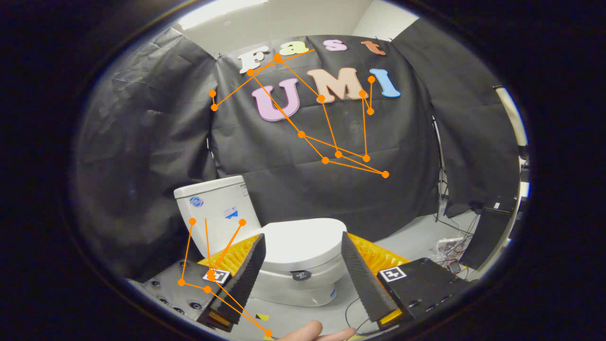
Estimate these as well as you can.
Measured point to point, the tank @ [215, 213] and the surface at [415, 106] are 130.6 cm apart.
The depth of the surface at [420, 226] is 82.8 cm.
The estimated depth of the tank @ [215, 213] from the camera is 51.8 cm.
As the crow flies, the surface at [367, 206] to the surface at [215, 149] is 102.1 cm.
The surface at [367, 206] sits 86.2 cm from the camera.
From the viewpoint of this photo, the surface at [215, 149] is 86.0 cm away.
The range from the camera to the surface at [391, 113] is 77.3 cm.
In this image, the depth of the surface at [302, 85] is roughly 79.8 cm.
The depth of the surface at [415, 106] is 74.2 cm.
